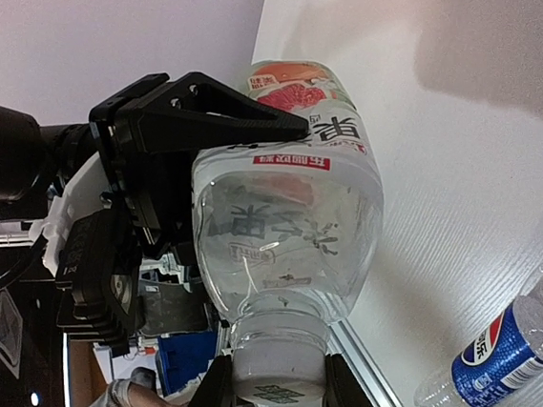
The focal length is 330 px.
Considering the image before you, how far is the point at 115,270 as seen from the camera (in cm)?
11.4

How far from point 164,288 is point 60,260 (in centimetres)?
257.4

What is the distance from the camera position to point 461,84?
24.5cm

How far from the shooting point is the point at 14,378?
2551 mm

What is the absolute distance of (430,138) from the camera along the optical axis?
28.7 cm

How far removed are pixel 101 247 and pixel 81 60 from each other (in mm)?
666

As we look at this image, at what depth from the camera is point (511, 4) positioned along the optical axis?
7.13 inches

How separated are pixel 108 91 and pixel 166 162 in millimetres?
622

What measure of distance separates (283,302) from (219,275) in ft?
0.114

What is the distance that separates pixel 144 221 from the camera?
0.547ft

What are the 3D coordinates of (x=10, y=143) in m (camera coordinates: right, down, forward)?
(-0.144, -0.033, 0.138)

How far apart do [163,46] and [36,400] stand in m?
4.357

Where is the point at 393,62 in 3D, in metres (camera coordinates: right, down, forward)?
(0.134, -0.155, 0.318)

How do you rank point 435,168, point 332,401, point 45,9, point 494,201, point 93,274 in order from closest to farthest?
point 332,401
point 93,274
point 494,201
point 435,168
point 45,9

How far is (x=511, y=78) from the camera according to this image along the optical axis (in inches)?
7.86

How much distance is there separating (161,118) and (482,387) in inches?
10.50

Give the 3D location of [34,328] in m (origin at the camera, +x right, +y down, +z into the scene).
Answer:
(-3.105, 1.634, 3.274)

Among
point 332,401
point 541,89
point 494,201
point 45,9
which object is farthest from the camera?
point 45,9

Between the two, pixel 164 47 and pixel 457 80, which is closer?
pixel 457 80

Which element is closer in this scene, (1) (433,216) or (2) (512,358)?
(2) (512,358)

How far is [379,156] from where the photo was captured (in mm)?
356

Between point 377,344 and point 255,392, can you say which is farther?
point 377,344

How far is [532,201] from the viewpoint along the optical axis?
0.194 metres
